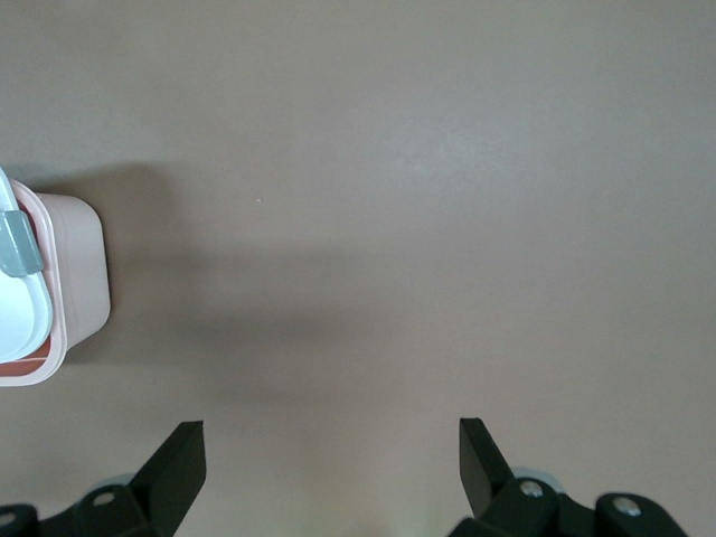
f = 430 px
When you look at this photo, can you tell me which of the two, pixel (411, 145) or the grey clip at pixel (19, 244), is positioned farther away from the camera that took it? Pixel (411, 145)
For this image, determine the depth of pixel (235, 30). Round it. ~21in
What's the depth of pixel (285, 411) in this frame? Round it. ~25in
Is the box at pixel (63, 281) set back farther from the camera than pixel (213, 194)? No
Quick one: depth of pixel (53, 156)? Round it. ~23in
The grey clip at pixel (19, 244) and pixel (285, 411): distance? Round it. ~15in
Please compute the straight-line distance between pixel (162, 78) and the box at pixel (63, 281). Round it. ~11in
